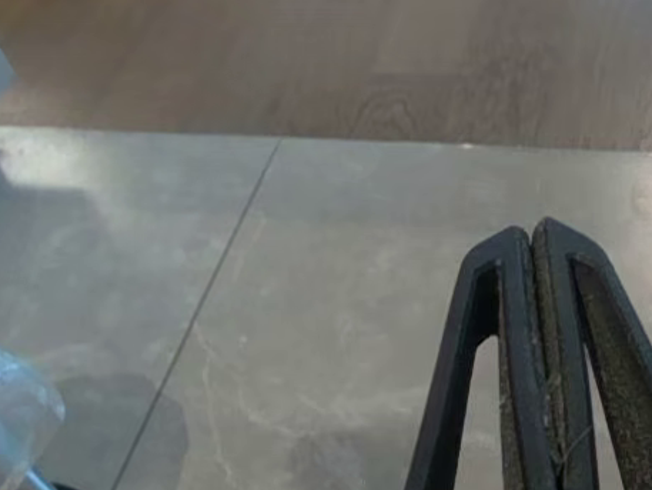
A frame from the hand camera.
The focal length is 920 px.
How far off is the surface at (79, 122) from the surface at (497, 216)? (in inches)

about 25.7 inches

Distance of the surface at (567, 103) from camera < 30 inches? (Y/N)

N

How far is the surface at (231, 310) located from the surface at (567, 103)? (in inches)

about 19.4 inches

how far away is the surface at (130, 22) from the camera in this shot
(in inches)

about 58.7 inches

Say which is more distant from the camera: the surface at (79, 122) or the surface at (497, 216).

the surface at (79, 122)

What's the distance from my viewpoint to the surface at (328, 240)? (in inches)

about 42.5 inches

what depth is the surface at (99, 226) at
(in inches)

about 46.6 inches

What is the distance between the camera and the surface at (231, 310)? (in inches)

about 41.0 inches

